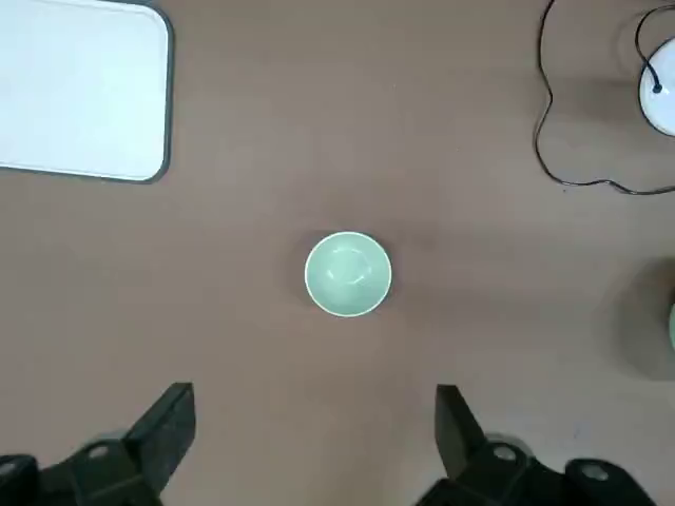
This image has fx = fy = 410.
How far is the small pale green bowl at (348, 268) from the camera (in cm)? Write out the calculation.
True span ≈ 12.3 cm
Opposite edges: (305, 274), (391, 274)
Span in the image = 391 - 305 = 86 px
Distance = focal length · true span / span in the image = 410 · 12.3 / 86 = 58.6 cm
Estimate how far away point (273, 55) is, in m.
0.574
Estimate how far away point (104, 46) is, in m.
0.569
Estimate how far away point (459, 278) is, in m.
0.620
